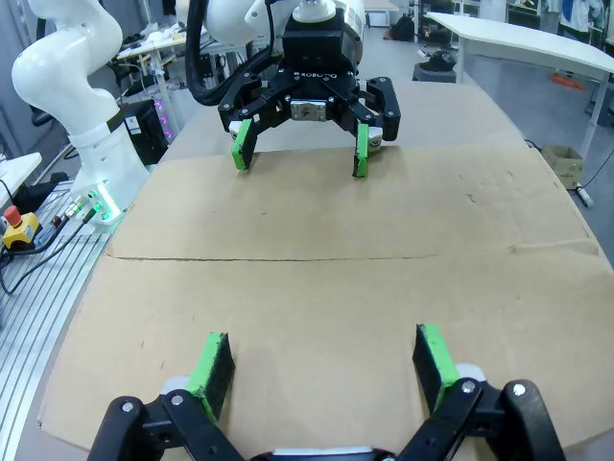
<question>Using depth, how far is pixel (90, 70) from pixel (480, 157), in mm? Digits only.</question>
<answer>588</answer>
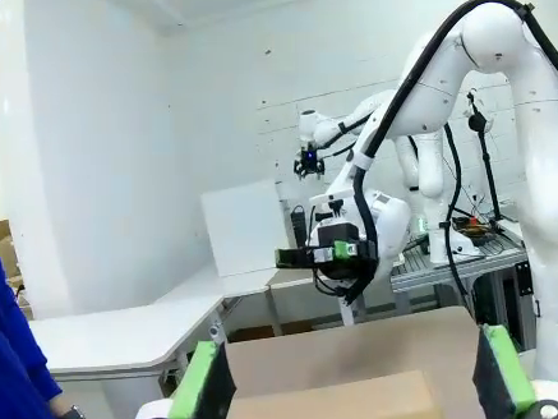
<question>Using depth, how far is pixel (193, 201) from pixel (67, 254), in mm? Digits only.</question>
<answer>1495</answer>
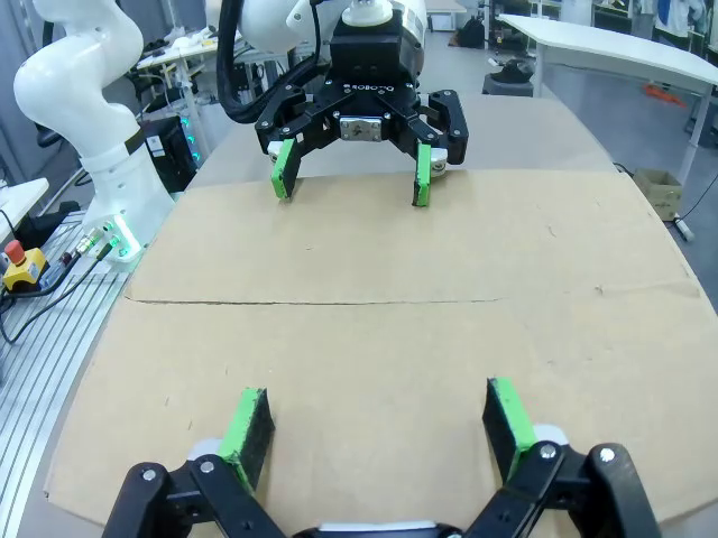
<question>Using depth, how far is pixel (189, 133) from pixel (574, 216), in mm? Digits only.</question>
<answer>2028</answer>
